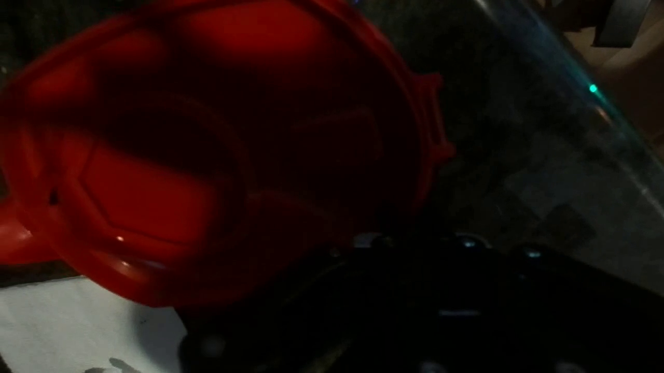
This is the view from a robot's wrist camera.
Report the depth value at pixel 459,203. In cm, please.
17 cm or so.

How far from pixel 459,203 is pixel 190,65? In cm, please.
Looks like 13 cm.

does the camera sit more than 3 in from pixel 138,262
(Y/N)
Y

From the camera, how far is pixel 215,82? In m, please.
0.15 m, roughly.

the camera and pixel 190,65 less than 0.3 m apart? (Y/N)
Y

